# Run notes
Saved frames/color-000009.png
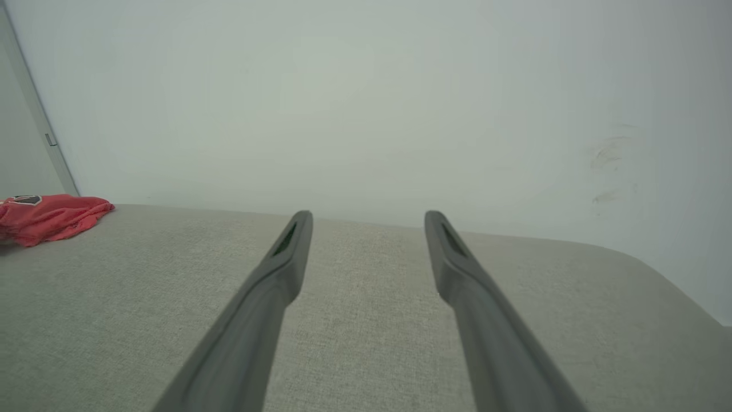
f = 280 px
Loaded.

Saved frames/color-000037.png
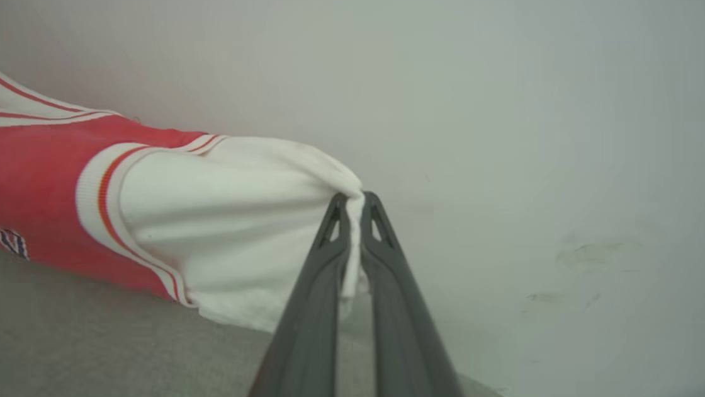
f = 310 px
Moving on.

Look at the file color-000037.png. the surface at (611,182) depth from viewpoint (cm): 29.5
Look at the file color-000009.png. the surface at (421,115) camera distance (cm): 56.5
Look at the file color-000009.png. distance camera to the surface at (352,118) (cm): 58.9
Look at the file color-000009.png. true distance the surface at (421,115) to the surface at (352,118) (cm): 14.3
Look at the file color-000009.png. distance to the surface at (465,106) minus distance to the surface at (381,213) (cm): -11.5
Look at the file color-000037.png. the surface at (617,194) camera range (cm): 30.3
